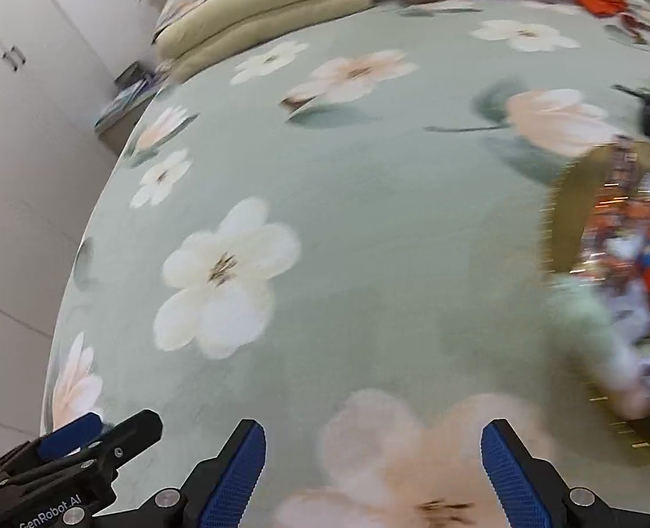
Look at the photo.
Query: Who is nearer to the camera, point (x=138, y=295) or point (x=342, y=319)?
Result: Point (x=342, y=319).
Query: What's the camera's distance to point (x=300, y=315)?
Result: Roughly 11.9in.
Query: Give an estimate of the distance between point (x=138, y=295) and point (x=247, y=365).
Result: Roughly 8.3in.
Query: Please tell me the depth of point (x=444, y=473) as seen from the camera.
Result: Roughly 7.7in.
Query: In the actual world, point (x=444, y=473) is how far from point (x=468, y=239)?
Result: Roughly 7.4in.
